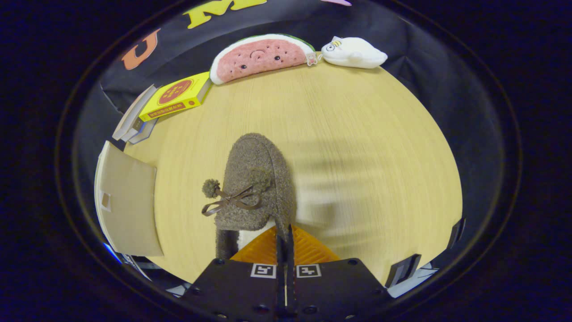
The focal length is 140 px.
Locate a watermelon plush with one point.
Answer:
(261, 56)

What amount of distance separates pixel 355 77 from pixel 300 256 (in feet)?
1.456

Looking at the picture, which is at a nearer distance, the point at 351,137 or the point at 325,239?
the point at 325,239

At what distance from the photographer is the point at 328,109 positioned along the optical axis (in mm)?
257

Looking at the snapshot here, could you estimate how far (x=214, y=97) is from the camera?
320mm

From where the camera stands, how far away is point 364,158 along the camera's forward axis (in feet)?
0.688

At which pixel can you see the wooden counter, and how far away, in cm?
(366, 134), 22.5 cm

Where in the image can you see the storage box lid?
[127, 201]

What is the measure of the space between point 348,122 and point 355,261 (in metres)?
0.245

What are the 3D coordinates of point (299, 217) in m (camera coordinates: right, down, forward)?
(0.013, 0.086, 0.186)

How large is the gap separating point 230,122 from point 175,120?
0.732 ft

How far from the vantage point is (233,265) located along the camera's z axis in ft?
0.199

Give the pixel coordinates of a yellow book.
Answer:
(176, 95)

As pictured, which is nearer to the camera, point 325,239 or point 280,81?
point 325,239

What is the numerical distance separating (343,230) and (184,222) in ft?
0.887

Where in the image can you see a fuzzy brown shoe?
(254, 184)

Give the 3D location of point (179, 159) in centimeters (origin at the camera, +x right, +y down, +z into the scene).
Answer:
(-24.6, -0.9, 25.2)

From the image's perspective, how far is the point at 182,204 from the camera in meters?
0.206

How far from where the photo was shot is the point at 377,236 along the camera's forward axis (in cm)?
15.6

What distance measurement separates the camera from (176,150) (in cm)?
26.4

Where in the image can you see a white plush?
(355,52)

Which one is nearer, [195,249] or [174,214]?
[195,249]

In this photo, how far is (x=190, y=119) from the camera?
0.299 metres
